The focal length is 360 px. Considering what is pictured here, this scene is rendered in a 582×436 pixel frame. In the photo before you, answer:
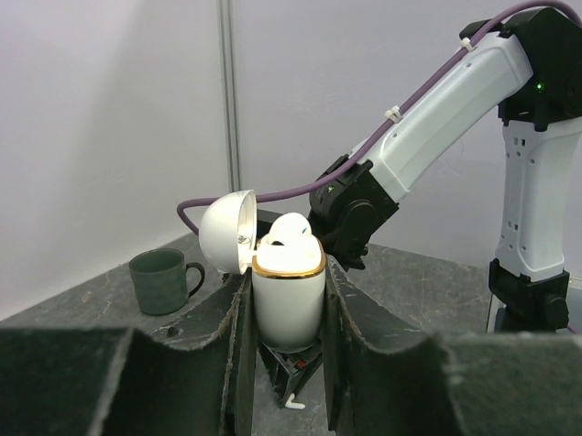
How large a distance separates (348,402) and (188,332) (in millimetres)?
35

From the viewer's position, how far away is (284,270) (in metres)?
0.105

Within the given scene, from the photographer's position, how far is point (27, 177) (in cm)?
63.3

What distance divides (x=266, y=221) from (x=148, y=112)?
60.9 cm

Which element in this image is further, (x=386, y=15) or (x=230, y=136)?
(x=230, y=136)

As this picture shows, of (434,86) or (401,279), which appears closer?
(434,86)

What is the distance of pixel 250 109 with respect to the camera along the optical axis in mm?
994

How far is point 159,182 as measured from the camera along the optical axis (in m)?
0.872

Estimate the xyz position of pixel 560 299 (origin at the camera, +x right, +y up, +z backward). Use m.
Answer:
(0.333, -0.102, -0.435)

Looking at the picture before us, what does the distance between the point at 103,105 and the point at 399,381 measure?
2.691 feet

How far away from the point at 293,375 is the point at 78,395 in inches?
15.29

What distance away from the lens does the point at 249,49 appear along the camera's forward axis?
0.939 meters

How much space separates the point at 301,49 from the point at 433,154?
0.635 meters

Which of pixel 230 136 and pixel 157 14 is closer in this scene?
pixel 157 14

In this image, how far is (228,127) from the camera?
3.380 ft

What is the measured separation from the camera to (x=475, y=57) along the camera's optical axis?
32.8cm

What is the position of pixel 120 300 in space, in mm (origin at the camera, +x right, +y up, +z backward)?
(-311, -151, -654)

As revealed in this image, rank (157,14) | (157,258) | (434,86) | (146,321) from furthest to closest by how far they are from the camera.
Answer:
(157,14) > (157,258) > (146,321) > (434,86)

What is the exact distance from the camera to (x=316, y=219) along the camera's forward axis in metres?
0.375

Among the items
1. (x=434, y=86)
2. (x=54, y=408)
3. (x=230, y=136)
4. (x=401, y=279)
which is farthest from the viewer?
(x=230, y=136)

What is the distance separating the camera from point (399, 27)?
0.740 m

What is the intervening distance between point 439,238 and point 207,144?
643 millimetres

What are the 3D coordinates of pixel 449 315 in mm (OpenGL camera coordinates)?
(270, -167, -605)
